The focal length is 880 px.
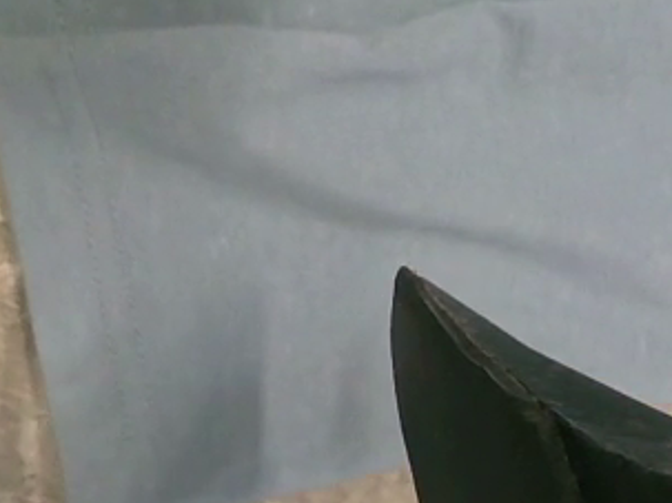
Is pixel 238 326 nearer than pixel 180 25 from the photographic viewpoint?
No

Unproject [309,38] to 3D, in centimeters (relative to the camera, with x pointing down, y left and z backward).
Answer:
(-4.9, 0.6, -19.8)

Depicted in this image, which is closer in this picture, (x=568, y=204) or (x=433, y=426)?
(x=433, y=426)

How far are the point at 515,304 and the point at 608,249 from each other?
0.03 metres

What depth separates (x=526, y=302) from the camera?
0.758 feet

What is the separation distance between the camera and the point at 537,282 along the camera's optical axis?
0.755 feet

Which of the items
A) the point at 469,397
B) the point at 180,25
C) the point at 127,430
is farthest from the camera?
the point at 127,430

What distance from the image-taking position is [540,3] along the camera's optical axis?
211 mm

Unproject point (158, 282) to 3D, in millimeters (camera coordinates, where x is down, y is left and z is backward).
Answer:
(7, 42, -202)

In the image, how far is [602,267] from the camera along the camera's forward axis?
23.4 centimetres

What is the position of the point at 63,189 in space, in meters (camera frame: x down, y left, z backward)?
(-0.014, 0.061, -0.190)

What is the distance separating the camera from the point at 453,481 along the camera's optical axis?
11.5 cm

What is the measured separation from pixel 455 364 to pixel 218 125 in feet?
0.34

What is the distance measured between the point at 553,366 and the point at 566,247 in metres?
0.13

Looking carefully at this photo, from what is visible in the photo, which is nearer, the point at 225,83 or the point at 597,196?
the point at 225,83

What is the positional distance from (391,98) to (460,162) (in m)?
0.02

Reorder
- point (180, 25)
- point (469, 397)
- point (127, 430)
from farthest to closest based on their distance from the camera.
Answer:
point (127, 430), point (180, 25), point (469, 397)

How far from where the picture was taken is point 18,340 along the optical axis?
197mm

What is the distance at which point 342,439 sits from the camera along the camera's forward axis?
226 millimetres

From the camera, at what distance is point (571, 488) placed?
0.261 feet

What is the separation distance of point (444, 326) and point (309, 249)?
0.09 m

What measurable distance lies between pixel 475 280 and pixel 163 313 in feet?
0.26

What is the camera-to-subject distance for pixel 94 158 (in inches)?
7.50
